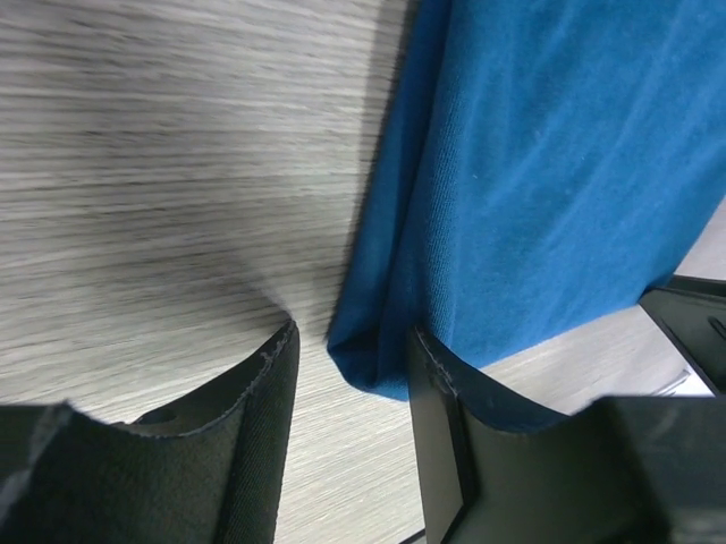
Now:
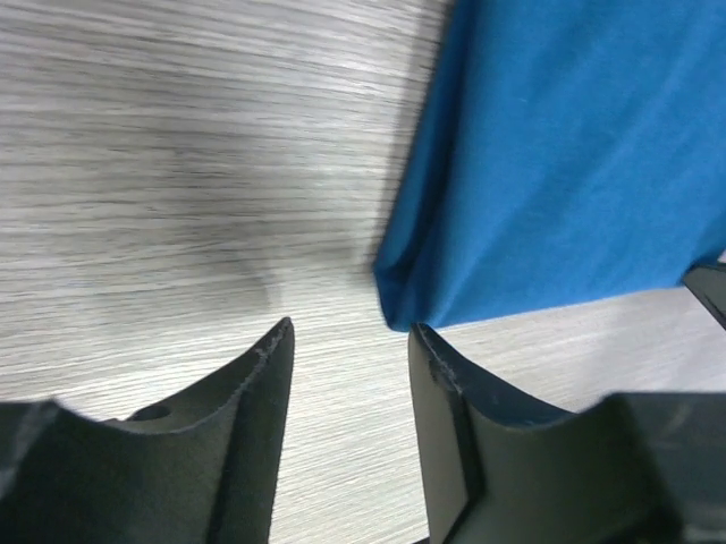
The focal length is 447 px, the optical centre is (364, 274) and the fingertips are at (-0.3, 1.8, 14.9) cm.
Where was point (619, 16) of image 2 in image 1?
[573, 89]
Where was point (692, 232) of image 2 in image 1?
[645, 260]
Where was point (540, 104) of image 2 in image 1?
[497, 180]
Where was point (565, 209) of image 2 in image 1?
[523, 267]
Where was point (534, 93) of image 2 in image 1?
[491, 173]
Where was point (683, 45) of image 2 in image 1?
[634, 102]
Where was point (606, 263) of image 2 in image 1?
[561, 304]
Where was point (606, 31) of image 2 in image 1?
[561, 104]
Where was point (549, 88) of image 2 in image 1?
[506, 167]
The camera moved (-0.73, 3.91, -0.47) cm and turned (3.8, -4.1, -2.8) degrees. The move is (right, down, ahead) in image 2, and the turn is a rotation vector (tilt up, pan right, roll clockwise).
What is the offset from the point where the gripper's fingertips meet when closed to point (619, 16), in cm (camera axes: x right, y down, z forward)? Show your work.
In image 1: (573, 89)
Lens distortion: small
With the camera's turn undone = (573, 89) rotated by (-3.8, 4.1, 2.8) degrees = (616, 128)
Parallax in y = 128 - 16 = 112 px
Pixels from centre = 128 - 274 = -146 px
Depth = (focal length · move down - pixels from centre · move ahead) / parallax = (447 · 3.91 - (-146) · (-0.47)) / 112 = (1747.77 - 68.62) / 112 = 1679.15 / 112 = 15.0 cm
Right of the camera ≈ 8.7 cm
Down from the camera ≈ -8.8 cm
From the fingertips = (right, down, depth) - fingertips = (8.7, -8.8, 15.0) - (-0.3, 1.8, 14.9) = (9.0, -10.6, 0.1) cm
Would the fingertips close on that exact spot? no
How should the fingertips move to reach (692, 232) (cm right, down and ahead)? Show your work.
In image 1: (645, 260)
Lens distortion: small
With the camera's turn undone = (645, 260) rotated by (-3.8, 4.1, 2.8) degrees = (692, 305)
Parallax in y = 305 - 232 = 73 px
Pixels from centre = 305 - 274 = 31 px
Depth = (focal length · move down - pixels from centre · move ahead) / parallax = (447 · 3.91 - 31 · (-0.47)) / 73 = (1747.77 - (-14.57)) / 73 = 1762.34 / 73 = 24.1 cm
Right of the camera ≈ 18.0 cm
Down from the camera ≈ -2.3 cm
From the fingertips = (right, down, depth) - fingertips = (18.0, -2.3, 24.1) - (-0.3, 1.8, 14.9) = (18.3, -4.1, 9.2) cm
Would the fingertips close on that exact spot? no
